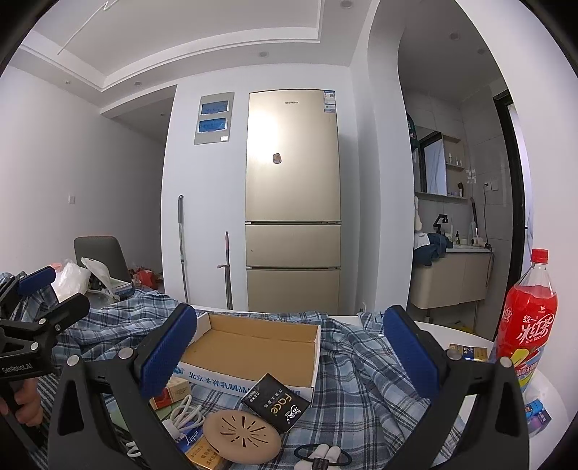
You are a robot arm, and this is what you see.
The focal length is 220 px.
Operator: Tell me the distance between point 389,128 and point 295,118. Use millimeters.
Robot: Approximately 610 mm.
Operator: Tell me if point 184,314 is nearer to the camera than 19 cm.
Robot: Yes
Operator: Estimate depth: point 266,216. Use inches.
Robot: 47.4 in, roughly.
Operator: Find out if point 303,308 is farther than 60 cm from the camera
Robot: Yes
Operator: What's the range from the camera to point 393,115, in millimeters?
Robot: 1173 mm from the camera.
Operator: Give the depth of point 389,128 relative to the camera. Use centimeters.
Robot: About 118.8 cm from the camera.
